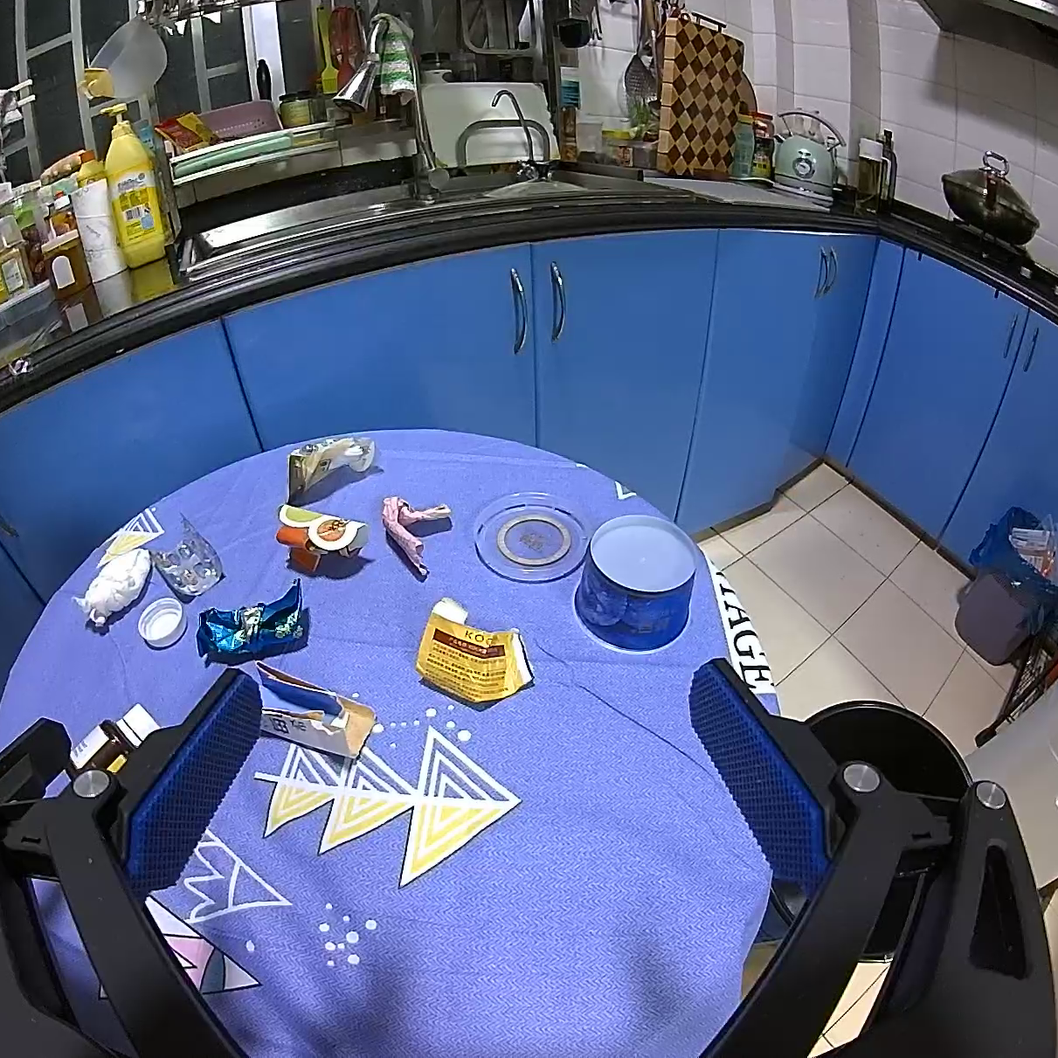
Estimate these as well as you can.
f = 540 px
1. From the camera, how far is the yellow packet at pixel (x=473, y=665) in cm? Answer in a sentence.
The yellow packet at pixel (x=473, y=665) appears at a camera distance of 29.5 cm.
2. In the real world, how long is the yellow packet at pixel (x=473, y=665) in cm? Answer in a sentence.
The physical length of the yellow packet at pixel (x=473, y=665) comes to roughly 7.0 cm.
